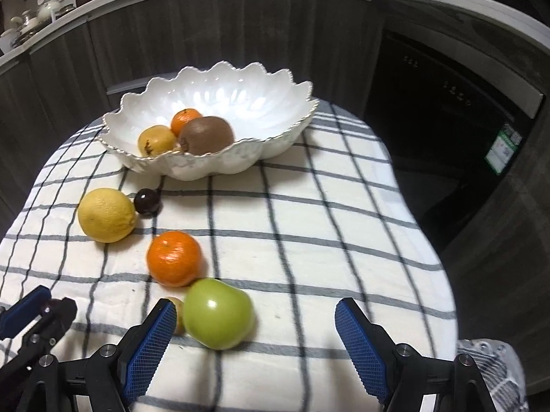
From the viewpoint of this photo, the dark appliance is 34.3 cm away.
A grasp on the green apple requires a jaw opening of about 5.0 cm.
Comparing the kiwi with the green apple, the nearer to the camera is the green apple.
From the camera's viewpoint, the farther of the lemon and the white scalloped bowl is the white scalloped bowl.
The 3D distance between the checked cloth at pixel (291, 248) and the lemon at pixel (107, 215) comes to 16.9 cm.
